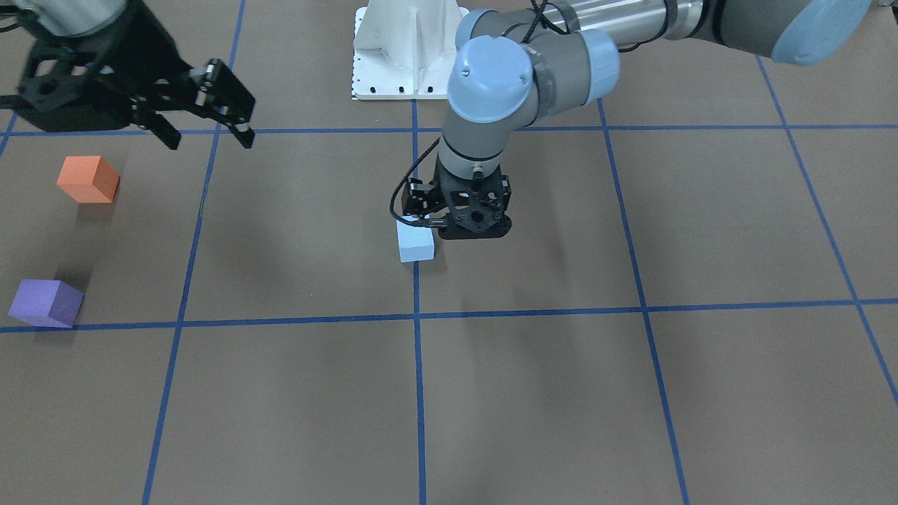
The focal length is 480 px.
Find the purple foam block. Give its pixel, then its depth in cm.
(36, 302), 75.0 cm
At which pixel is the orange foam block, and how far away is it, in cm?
(89, 179), 84.4 cm
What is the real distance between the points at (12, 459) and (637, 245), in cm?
106.7
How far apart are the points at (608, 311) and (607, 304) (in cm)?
1.5
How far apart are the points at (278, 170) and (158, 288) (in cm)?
29.9
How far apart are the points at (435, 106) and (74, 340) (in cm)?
77.2
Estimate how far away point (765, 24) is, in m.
0.644
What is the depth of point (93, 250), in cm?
85.4
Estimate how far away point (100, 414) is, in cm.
74.9
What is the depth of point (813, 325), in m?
0.861
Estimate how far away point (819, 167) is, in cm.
101.5
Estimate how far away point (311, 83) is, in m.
1.033
